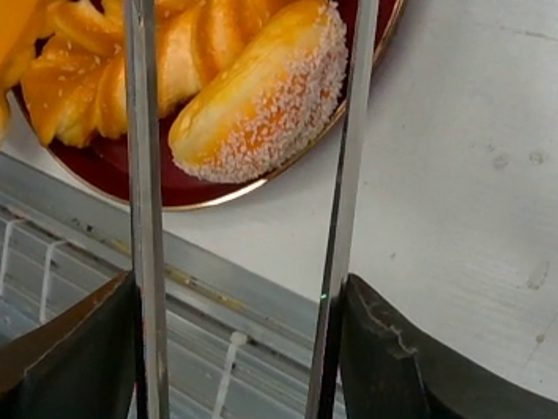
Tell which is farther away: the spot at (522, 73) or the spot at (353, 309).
It's the spot at (522, 73).

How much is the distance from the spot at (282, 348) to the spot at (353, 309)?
Just about 24.3 centimeters.

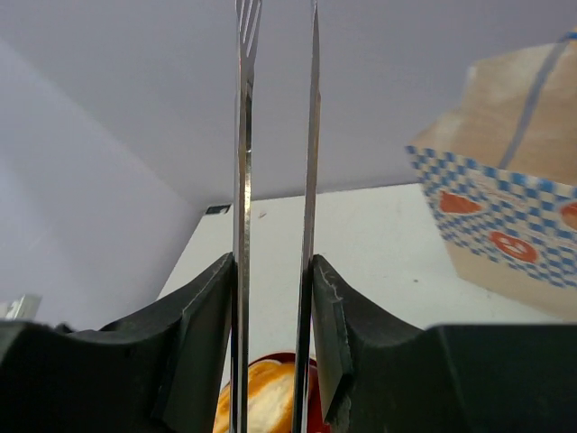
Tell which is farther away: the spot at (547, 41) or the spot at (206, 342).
It's the spot at (547, 41).

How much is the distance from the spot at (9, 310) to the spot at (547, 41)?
Just about 81.1 centimeters.

